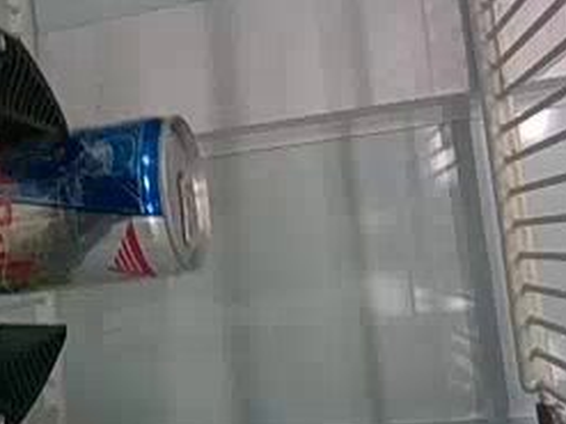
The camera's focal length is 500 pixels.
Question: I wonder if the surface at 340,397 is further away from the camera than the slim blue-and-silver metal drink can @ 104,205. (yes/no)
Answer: yes

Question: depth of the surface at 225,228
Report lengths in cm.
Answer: 31.4 cm

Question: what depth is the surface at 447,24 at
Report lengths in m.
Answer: 0.297 m

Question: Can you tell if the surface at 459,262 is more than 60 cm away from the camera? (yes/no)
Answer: no

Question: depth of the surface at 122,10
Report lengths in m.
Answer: 0.330 m

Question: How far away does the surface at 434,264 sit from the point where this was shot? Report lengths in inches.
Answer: 12.0 in

